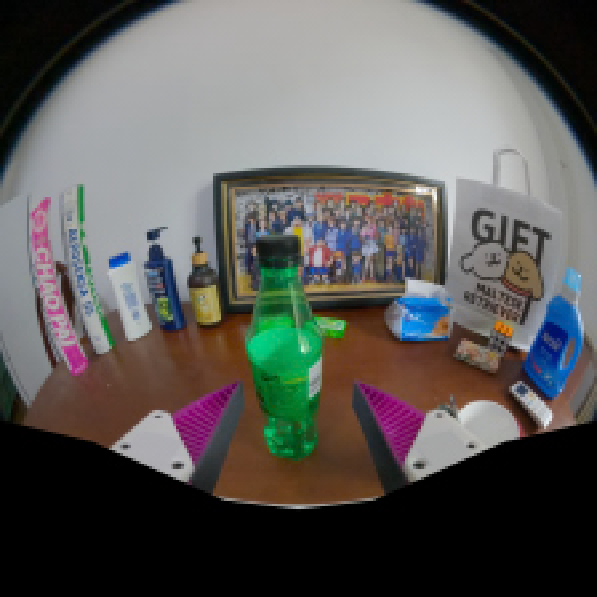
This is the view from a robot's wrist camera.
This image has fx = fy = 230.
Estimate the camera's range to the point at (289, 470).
216 mm

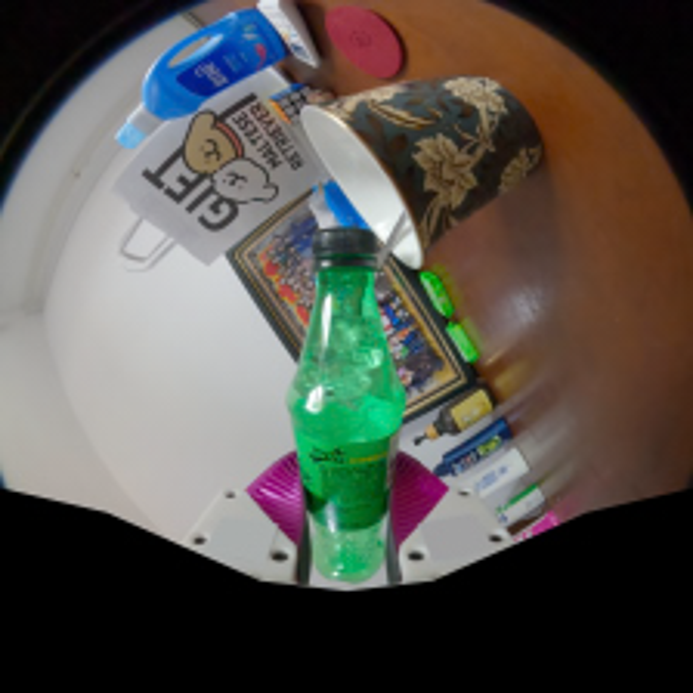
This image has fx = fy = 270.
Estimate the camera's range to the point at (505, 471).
510 mm

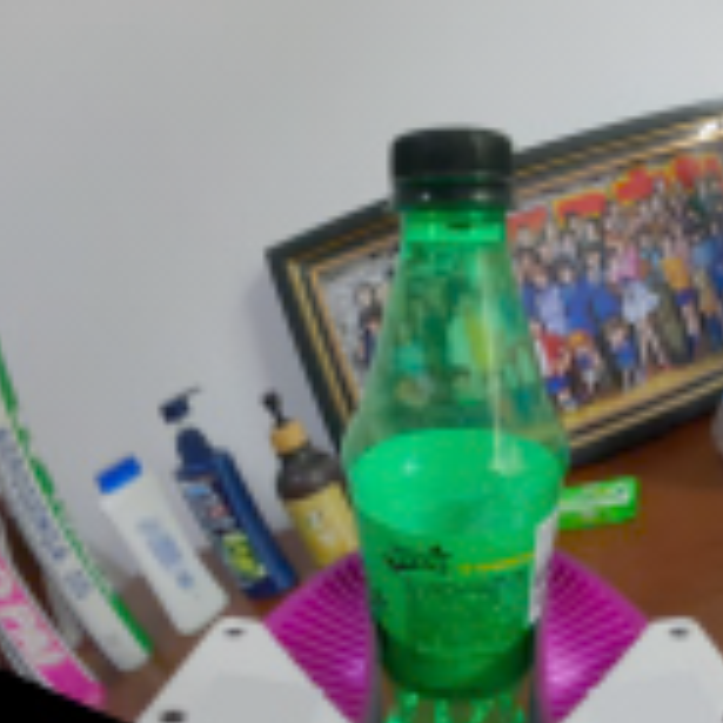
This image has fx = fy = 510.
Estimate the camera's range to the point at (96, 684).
417 mm

